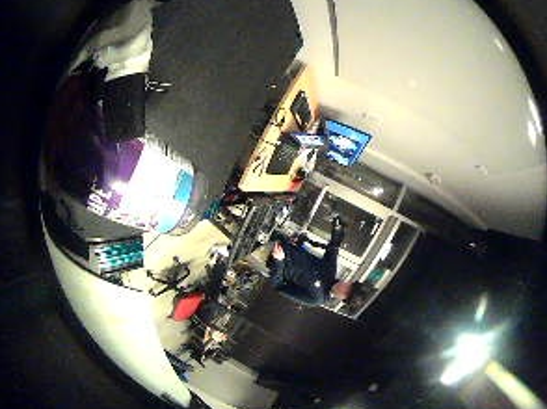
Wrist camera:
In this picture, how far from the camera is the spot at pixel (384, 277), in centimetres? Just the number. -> 184
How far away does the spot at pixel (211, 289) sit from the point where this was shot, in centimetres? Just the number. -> 255
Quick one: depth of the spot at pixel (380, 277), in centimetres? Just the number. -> 187
